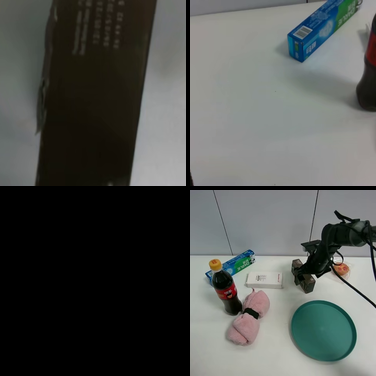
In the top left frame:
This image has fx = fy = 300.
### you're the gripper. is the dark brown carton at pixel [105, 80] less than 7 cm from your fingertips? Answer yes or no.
Yes

